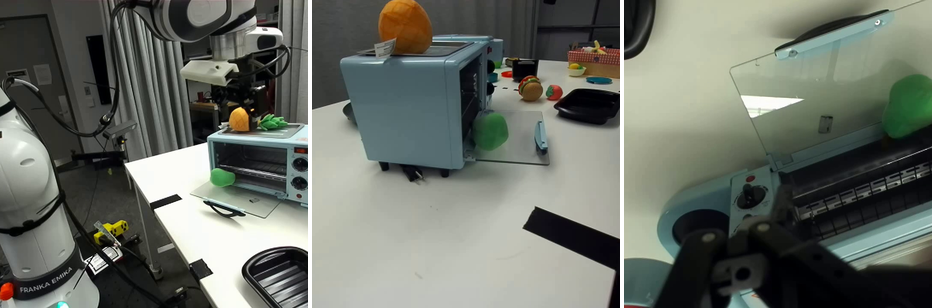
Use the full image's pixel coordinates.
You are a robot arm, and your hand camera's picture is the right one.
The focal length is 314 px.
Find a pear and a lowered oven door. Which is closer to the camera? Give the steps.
Pear: at (915, 107), depth ≈ 35.0 cm
Lowered oven door: at (847, 92), depth ≈ 43.6 cm
Compare the depths: 35.0 < 43.6
Closer to the camera: pear
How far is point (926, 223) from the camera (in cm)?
29.8
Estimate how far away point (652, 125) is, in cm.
40.9
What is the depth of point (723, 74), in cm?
39.1
